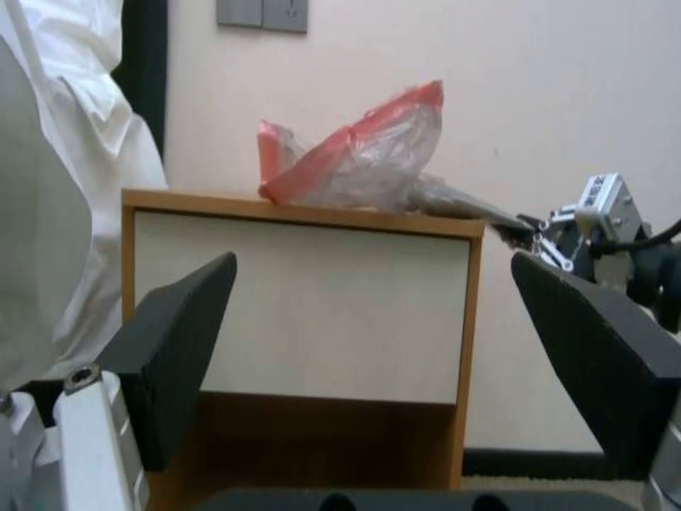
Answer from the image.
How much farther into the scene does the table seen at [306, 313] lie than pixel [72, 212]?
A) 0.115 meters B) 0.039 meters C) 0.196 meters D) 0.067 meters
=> C
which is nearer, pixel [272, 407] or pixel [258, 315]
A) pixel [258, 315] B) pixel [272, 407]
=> A
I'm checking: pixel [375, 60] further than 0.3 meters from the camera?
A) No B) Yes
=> B
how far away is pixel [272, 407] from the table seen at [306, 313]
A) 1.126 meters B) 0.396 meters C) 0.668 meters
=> B
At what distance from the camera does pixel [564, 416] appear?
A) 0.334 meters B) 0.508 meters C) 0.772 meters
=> C
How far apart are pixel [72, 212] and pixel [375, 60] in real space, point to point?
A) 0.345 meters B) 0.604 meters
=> B
